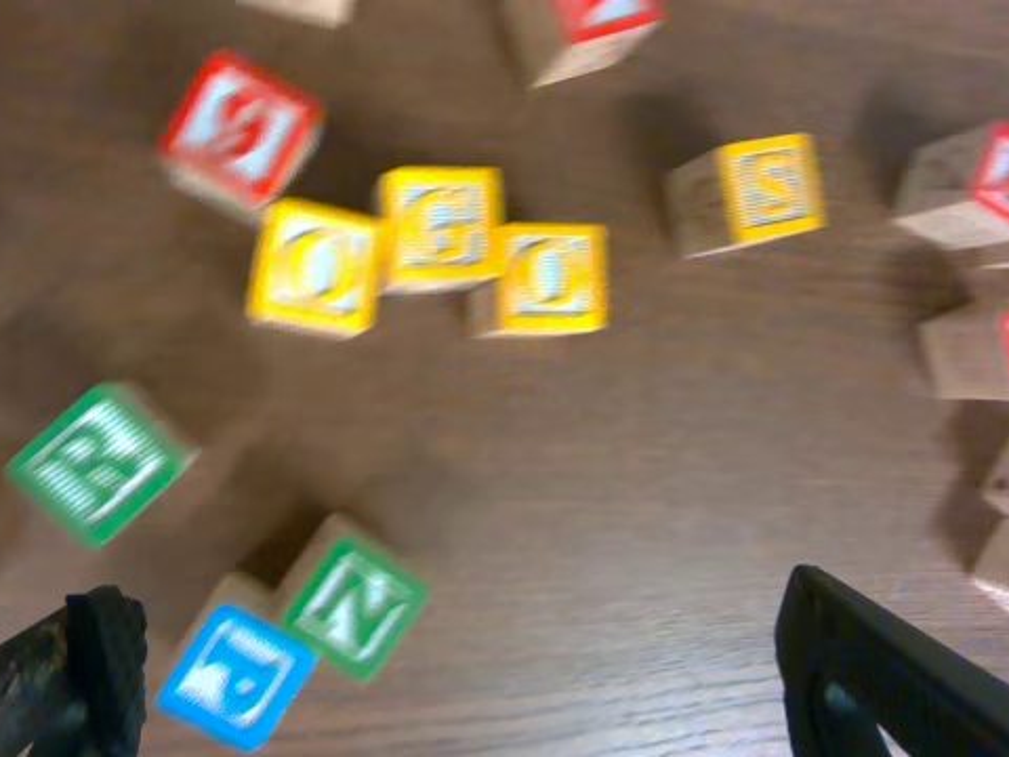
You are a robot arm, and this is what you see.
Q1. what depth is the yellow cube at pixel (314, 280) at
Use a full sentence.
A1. The yellow cube at pixel (314, 280) sits 7.1in from the camera.

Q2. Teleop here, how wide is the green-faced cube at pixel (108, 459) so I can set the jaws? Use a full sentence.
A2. The green-faced cube at pixel (108, 459) is roughly 1.3in across.

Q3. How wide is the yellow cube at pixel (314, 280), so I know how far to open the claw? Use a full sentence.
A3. The estimated width of the yellow cube at pixel (314, 280) is 1.2in.

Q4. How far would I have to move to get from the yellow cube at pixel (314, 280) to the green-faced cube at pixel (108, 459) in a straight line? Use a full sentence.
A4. The real-world distance between the yellow cube at pixel (314, 280) and the green-faced cube at pixel (108, 459) is approximately 2.7in.

